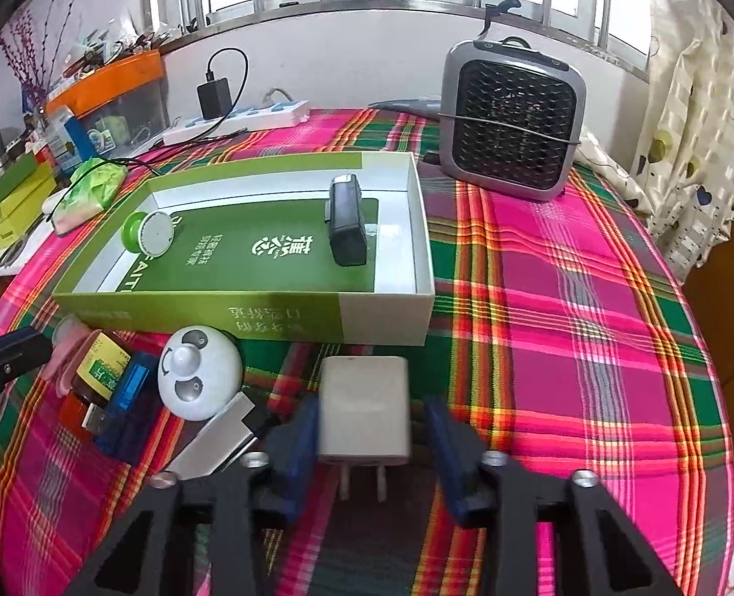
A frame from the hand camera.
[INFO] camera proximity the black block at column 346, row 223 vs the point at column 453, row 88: The black block at column 346, row 223
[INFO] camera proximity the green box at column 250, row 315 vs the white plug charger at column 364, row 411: The white plug charger
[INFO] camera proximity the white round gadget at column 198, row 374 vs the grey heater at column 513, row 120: The white round gadget
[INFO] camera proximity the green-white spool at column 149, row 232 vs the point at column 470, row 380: The point at column 470, row 380
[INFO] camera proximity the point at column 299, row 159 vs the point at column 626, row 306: The point at column 626, row 306
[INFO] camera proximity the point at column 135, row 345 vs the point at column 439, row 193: The point at column 135, row 345
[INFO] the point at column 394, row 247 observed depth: 19.0 centimeters
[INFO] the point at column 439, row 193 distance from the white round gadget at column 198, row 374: 21.8 centimeters
